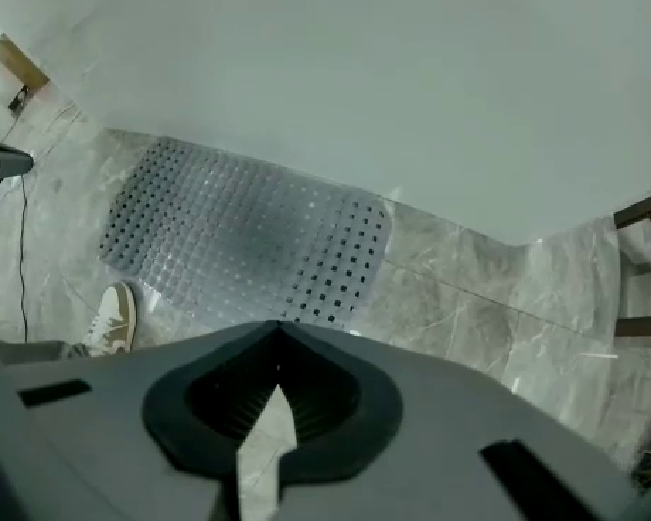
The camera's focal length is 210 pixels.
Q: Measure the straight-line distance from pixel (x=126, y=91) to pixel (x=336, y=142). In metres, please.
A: 0.522 m
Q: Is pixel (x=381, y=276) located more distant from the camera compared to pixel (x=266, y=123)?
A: yes
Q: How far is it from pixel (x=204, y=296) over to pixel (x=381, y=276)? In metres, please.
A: 0.336 m
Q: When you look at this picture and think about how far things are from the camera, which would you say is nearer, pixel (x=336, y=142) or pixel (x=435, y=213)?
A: pixel (x=336, y=142)
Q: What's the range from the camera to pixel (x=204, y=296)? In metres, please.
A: 0.372 m
